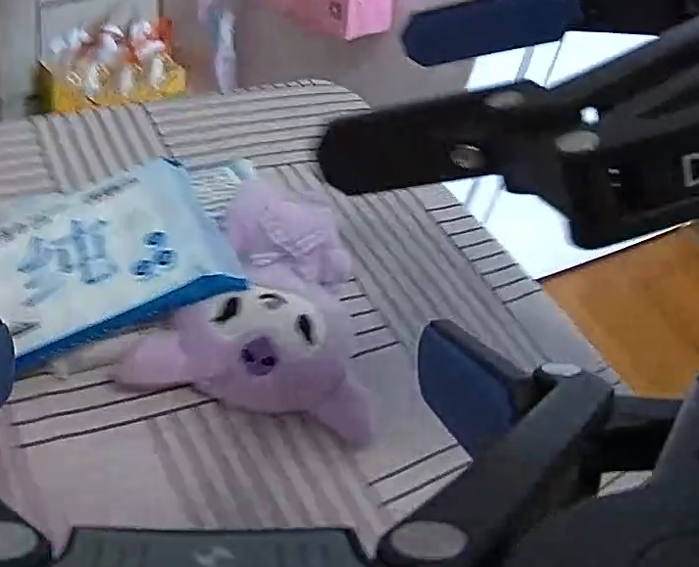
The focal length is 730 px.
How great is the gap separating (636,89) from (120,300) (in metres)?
0.208

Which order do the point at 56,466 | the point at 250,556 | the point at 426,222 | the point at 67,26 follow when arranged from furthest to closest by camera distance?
1. the point at 67,26
2. the point at 426,222
3. the point at 56,466
4. the point at 250,556

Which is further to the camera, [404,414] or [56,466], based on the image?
[404,414]

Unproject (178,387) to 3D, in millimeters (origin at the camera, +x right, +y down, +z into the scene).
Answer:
(-71, 45, 304)

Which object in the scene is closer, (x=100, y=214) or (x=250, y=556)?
(x=250, y=556)

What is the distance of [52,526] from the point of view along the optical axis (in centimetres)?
24.5

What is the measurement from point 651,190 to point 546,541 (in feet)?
0.248

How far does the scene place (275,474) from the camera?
28.9cm

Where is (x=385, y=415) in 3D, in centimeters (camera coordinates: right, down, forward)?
(1.7, 5.9, 32.4)

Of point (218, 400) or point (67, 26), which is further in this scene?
point (67, 26)

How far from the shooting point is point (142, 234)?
0.294m

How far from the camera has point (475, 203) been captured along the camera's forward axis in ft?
3.534

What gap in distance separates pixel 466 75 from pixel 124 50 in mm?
649

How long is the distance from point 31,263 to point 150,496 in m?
0.111

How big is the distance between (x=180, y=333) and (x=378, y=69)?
787 millimetres

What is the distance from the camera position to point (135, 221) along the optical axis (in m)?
0.298

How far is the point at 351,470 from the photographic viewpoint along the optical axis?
0.983 ft

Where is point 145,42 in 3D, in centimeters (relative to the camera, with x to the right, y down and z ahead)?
(-35.7, -42.6, 121.2)

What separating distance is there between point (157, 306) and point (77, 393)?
0.053m

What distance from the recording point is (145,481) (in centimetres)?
27.0

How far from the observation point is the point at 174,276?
0.282 m

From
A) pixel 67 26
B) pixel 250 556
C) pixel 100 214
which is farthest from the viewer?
pixel 67 26

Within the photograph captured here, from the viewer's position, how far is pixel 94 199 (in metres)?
0.311
